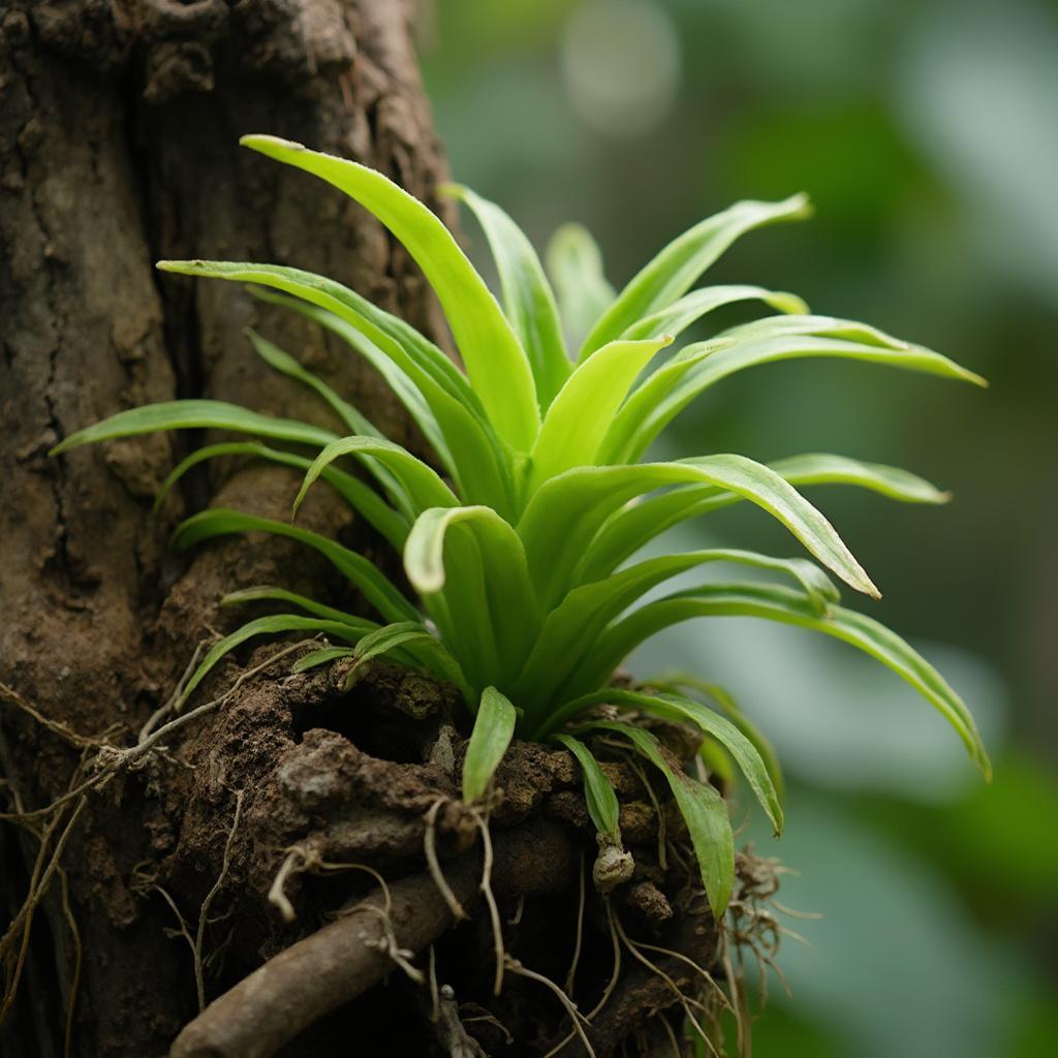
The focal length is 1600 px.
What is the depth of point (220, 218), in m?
0.404
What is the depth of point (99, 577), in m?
0.379
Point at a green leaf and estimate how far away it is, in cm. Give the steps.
Position in the image: (781, 613)
Edge pixels: (613, 625), (965, 705)
Apparent size = √((965 − 613)² + (705 − 625)²) = 361 px
Physical size ≈ 8.3 cm
Distance from the camera = focal length × physical size / apparent size = 1600 × 8.3 / 361 = 36.8 cm
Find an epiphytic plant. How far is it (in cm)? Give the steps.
Position in the image: (552, 485)
Edge pixels: (164, 262), (983, 751)
Apparent size = √((983 − 164)² + (751 − 262)²) = 954 px
Physical size ≈ 21.2 cm
Distance from the camera = focal length × physical size / apparent size = 1600 × 21.2 / 954 = 35.6 cm
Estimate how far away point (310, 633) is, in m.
0.366
